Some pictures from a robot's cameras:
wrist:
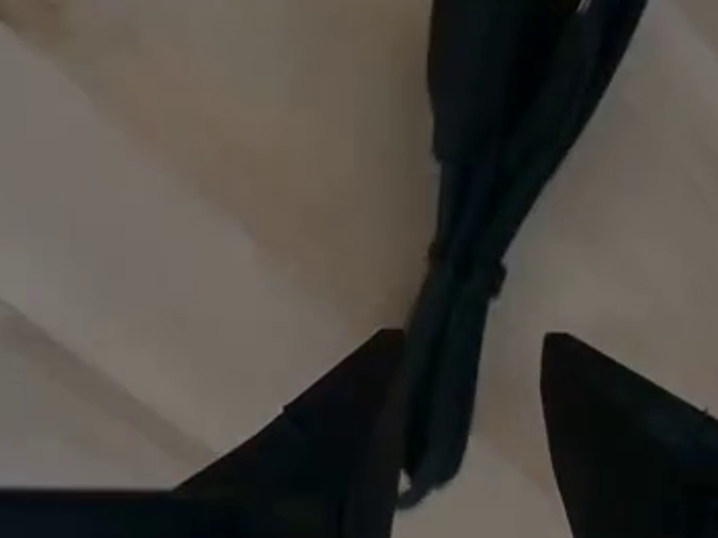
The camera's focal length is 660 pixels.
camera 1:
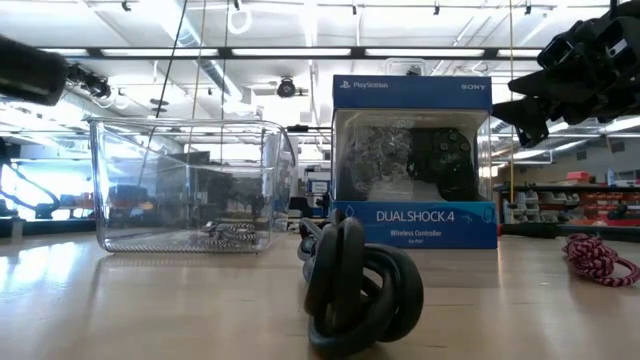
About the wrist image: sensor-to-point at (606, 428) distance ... 0.077 m
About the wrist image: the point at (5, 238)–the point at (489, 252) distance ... 0.098 m
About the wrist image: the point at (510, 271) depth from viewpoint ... 0.145 m
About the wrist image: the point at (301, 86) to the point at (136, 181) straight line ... 0.038 m
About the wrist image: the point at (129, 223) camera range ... 0.140 m
